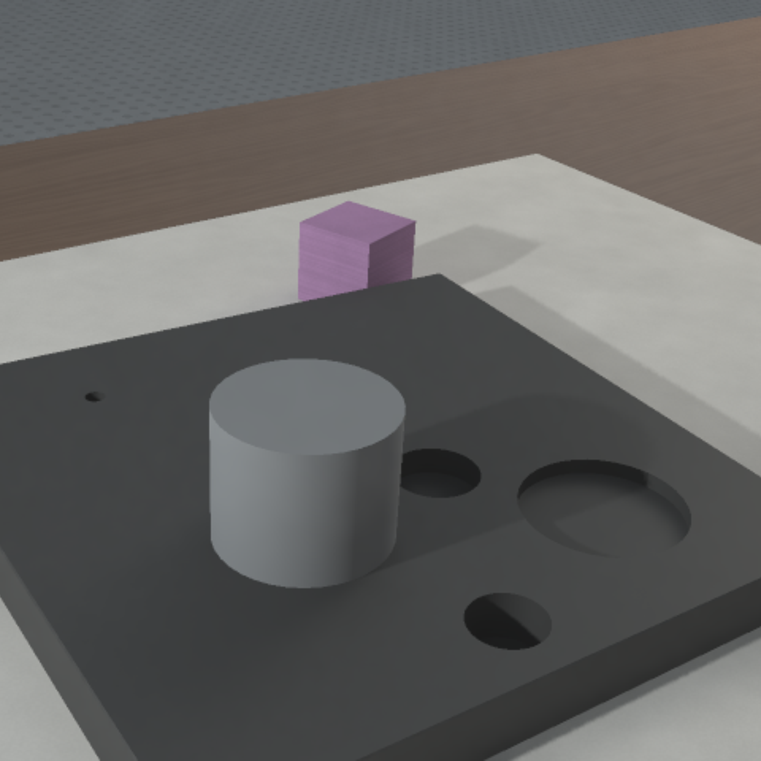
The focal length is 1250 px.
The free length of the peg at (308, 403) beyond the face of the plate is 4 centimetres.
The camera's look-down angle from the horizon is 28 deg.
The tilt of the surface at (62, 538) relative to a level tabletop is 0 deg.
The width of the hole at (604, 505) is 5 centimetres.
